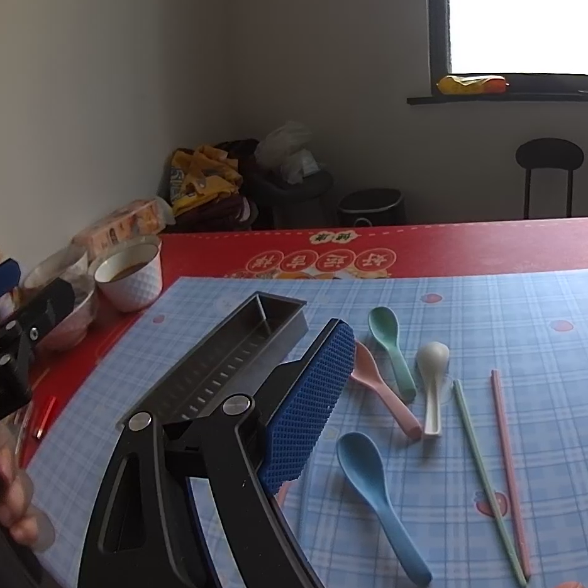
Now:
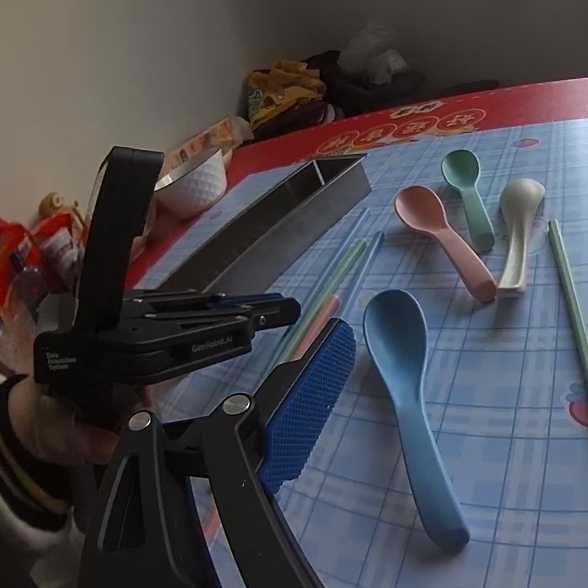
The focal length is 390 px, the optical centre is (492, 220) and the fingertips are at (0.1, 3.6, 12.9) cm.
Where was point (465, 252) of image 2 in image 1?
[398, 406]
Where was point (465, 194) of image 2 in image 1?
[391, 355]
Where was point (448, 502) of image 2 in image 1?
[418, 558]
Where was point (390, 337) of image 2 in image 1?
[357, 464]
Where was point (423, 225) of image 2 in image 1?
[361, 377]
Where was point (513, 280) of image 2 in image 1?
[433, 428]
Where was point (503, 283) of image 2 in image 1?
[427, 430]
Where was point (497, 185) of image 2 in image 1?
[412, 341]
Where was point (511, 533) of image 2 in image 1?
[454, 574]
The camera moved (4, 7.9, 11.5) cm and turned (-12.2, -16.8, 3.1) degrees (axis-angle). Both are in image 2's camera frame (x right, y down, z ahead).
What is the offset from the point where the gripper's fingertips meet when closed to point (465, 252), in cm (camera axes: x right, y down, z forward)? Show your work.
In image 1: (398, 406)
Lens distortion: too large to triangulate
Depth by eye ≈ 24.6 cm
Right of the camera = (x - centre x) · depth / focal length = (465 - 492) · 24.6 / 390 = -1.7 cm
Down from the camera = (y - centre y) · depth / focal length = (252 - 220) · 24.6 / 390 = 2.0 cm
From the fingertips = (right, down, depth) - fingertips = (-1.7, 2.0, 24.6) - (0.1, 3.6, 12.9) = (-1.8, -1.6, 11.7) cm
Between the fingers? no
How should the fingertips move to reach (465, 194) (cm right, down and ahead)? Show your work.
In image 1: (391, 355)
Lens distortion: too large to triangulate
Depth by eye ≈ 30.6 cm
Right of the camera = (x - centre x) · depth / focal length = (465 - 492) · 30.6 / 390 = -2.1 cm
Down from the camera = (y - centre y) · depth / focal length = (194 - 220) · 30.6 / 390 = -2.0 cm
From the fingertips = (right, down, depth) - fingertips = (-2.1, -2.0, 30.6) - (0.1, 3.6, 12.9) = (-2.2, -5.6, 17.7) cm
Between the fingers? no
